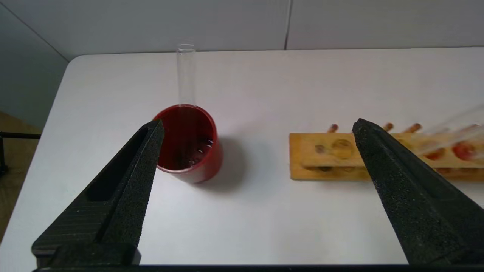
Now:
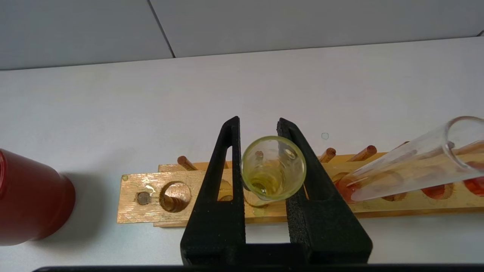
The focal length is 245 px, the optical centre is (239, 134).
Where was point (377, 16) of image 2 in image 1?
[468, 24]
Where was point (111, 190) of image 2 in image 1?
[247, 150]
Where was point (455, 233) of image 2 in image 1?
out of view
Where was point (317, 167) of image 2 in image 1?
on the gripper
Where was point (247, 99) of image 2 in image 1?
[349, 87]
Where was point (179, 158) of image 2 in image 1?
[333, 126]
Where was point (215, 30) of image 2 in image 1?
[330, 29]
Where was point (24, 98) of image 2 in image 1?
[162, 75]
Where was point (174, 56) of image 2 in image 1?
[285, 48]
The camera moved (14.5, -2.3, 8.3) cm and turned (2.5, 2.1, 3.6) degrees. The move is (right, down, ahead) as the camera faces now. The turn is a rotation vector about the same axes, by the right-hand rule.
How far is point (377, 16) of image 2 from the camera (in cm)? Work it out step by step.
Match in image 1: (468, 24)
Lens distortion: small
Without the rotation = (468, 24) rotated by (-2.5, -2.1, -3.6) degrees = (441, 27)
Disparity in x = 441 - 377 = 64 px
Pixels from centre = 441 - 239 = 202 px
Depth = (focal length * move right - pixels from centre * move ahead) / disparity = (245 * 14.5 - 202 * 8.3) / 64 = (3552.5 - 1676.6) / 64 = 1875.9 / 64 = 29.3 cm
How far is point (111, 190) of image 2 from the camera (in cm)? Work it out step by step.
Match in image 1: (247, 150)
Lens distortion: small
Without the rotation = (247, 150) rotated by (-2.5, -2.1, -3.6) degrees = (239, 161)
Disparity in x = 239 - 111 = 128 px
Pixels from centre = 239 - 239 = 0 px
Depth = (focal length * move right - pixels from centre * move ahead) / disparity = (245 * 14.5 - 0 * 8.3) / 128 = (3552.5 - 0) / 128 = 3552.5 / 128 = 27.8 cm
